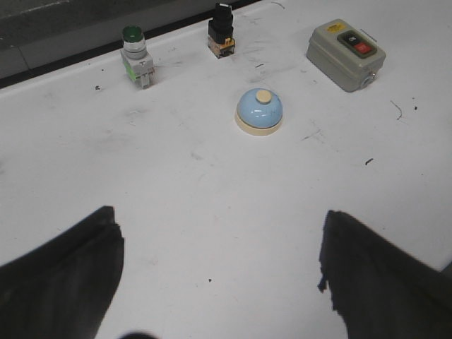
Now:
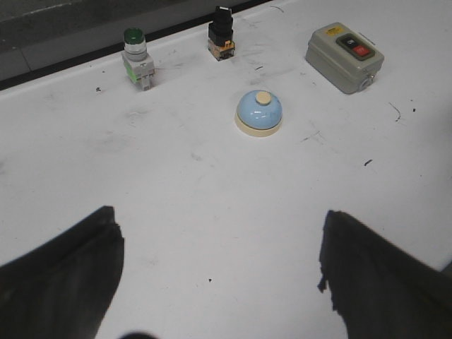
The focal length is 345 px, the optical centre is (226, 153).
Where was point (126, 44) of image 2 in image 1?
[125, 42]
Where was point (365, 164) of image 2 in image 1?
[366, 163]
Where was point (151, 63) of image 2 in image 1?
[150, 61]
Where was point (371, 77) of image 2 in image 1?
[372, 75]
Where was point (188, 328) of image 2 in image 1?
[188, 328]
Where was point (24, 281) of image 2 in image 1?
on the gripper
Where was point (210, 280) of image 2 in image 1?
[209, 280]
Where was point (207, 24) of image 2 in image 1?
[207, 21]
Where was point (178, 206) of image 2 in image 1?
[178, 206]
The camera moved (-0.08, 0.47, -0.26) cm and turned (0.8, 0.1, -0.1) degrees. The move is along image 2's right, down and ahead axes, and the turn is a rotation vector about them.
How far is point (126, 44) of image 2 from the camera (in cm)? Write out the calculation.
Match in image 1: (125, 42)
Lens distortion: small
Without the rotation = (125, 42) rotated by (-0.8, -0.1, 0.1) degrees = (125, 47)
Parallax in y = 47 - 44 = 3 px, too small to triangulate
Depth: about 42.5 cm
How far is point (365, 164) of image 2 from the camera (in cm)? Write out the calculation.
Match in image 1: (366, 163)
Lens distortion: small
Without the rotation = (366, 163) rotated by (-0.8, -0.1, 0.1) degrees = (365, 168)
Parallax in y = 168 - 164 = 4 px, too small to triangulate
Depth: about 44.0 cm
